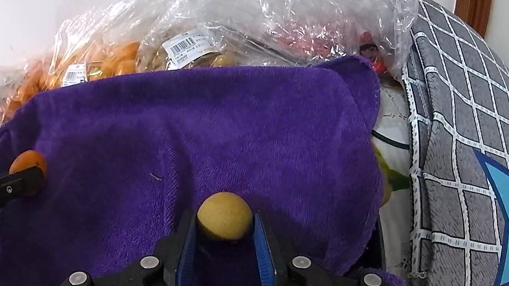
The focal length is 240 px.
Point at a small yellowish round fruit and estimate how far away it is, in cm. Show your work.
Location: (223, 217)
Edges: (197, 216), (252, 216)
Apparent span = 252 - 197 = 55 px
Real span ≈ 2.7 cm
Depth = focal length · real span / apparent span = 240 · 2.7 / 55 = 11.8 cm
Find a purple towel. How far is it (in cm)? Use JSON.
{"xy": [135, 150], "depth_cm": 17.5}
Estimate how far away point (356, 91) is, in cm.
15.1
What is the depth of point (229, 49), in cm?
19.4
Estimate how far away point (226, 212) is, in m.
0.110
